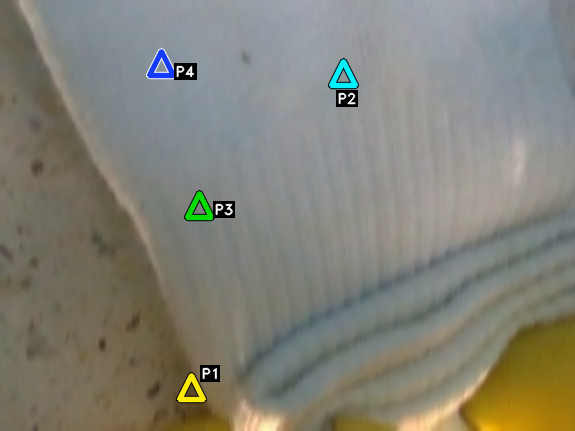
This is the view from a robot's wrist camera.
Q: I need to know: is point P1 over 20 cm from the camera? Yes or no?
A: no
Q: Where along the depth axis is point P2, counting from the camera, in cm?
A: ~8.6 cm
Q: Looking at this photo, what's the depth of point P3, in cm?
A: ~8.0 cm
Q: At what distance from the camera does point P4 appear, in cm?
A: ~7.4 cm
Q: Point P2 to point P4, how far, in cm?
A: ~2.6 cm
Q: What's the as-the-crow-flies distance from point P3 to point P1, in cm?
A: ~2.8 cm
